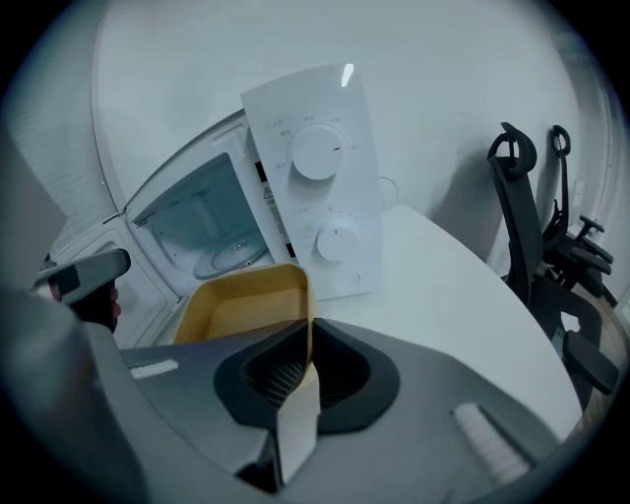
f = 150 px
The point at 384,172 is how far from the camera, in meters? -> Around 0.43 meters
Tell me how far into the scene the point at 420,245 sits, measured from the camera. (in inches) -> Around 11 inches
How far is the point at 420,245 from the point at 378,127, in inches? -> Around 15 inches
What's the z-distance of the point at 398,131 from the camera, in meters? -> Around 0.36 meters
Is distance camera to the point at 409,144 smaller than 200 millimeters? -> No
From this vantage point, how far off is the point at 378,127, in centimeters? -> Around 36 centimeters
